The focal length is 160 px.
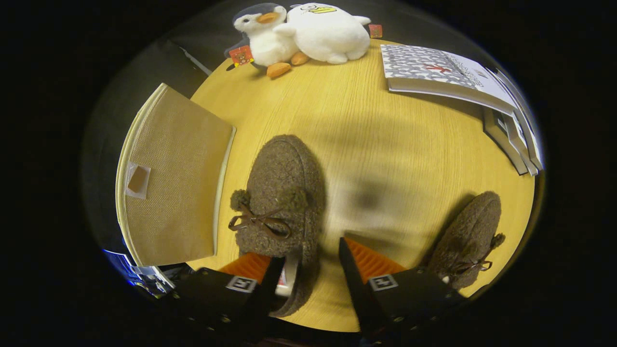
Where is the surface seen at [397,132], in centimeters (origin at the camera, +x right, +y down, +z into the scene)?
(11.3, -7.2, 18.2)

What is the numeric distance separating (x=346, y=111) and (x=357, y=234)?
0.627ft

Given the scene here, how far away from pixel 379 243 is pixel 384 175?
97 mm

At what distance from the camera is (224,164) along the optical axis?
23.9cm

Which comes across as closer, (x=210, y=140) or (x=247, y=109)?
(x=210, y=140)

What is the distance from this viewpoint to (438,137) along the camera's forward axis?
0.164 m

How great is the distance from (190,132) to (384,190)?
0.879 feet

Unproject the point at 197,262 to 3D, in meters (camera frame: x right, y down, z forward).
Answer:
(-0.267, 0.219, 0.238)

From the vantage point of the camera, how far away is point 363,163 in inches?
7.44

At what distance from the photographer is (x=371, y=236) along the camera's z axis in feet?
0.567

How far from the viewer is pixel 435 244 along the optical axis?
0.146 meters

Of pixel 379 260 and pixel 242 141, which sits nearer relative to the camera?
pixel 379 260

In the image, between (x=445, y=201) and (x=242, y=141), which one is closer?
(x=445, y=201)

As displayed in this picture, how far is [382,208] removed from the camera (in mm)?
175

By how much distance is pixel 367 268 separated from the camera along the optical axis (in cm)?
8.9

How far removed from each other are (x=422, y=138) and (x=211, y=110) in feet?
1.448

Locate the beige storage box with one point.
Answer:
(168,178)

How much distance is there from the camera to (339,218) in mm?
187
